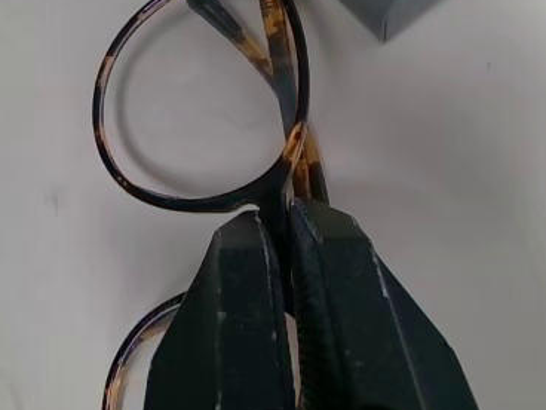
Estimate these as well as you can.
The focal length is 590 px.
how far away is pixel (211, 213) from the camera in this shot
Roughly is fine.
12 centimeters

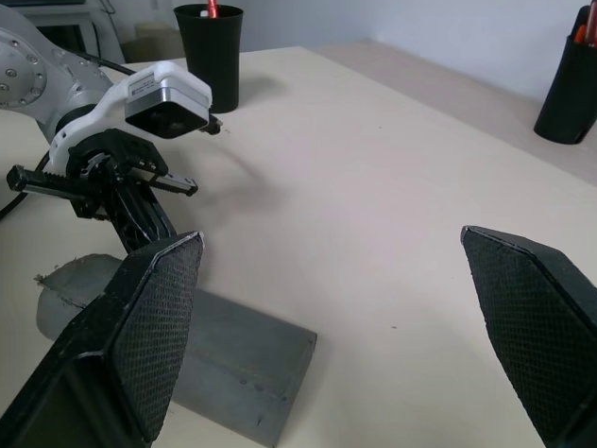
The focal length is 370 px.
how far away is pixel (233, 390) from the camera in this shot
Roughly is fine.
18 centimeters

